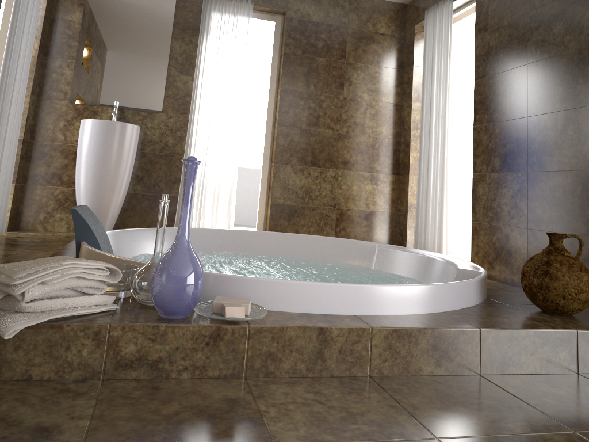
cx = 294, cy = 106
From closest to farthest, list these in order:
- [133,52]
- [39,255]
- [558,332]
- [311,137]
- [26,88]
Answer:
1. [558,332]
2. [39,255]
3. [26,88]
4. [133,52]
5. [311,137]

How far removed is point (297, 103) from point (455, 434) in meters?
3.80

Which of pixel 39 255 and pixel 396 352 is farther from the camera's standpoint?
pixel 39 255

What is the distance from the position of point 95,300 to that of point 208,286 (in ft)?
1.10

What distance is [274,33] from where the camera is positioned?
4.89m

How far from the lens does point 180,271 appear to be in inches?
49.1

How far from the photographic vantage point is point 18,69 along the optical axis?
344 cm

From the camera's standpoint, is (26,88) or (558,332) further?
(26,88)

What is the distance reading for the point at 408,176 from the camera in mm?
4711

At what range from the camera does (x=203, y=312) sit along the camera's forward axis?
4.13ft

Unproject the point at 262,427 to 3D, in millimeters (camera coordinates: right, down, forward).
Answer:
(-63, 632, 980)

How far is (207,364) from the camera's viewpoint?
1.21 meters

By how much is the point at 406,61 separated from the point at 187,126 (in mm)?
2273

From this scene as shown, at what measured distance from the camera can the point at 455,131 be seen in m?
4.72

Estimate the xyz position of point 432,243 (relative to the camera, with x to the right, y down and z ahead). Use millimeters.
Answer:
(1128, 1122, 4071)

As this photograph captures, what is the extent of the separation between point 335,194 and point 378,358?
3383 millimetres

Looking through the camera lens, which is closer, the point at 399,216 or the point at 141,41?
the point at 141,41

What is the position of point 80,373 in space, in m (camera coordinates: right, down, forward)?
(-0.49, 0.61, 1.14)

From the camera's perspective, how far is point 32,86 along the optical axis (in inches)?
157

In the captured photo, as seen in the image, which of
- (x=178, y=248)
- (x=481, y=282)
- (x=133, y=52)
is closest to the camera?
(x=178, y=248)

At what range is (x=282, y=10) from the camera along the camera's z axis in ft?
15.9

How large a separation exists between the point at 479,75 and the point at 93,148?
3012 mm

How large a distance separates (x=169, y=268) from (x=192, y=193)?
0.20 meters
